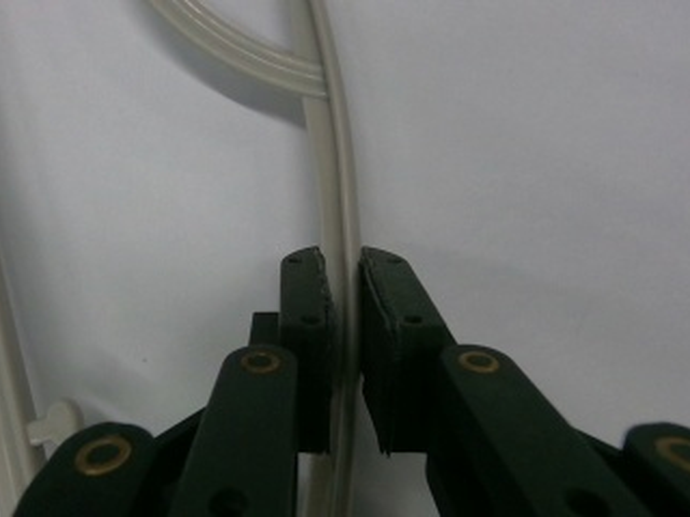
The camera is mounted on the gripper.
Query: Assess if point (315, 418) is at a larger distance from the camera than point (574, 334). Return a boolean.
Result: False
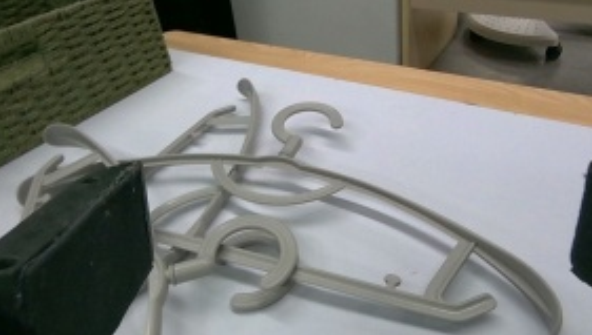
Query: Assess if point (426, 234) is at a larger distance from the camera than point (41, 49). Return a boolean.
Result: False
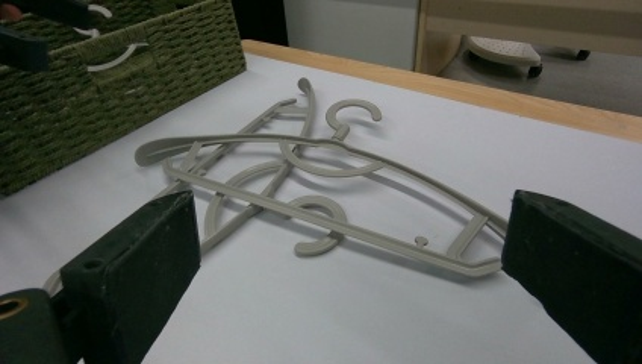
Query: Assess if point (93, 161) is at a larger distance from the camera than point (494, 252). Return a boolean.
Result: True
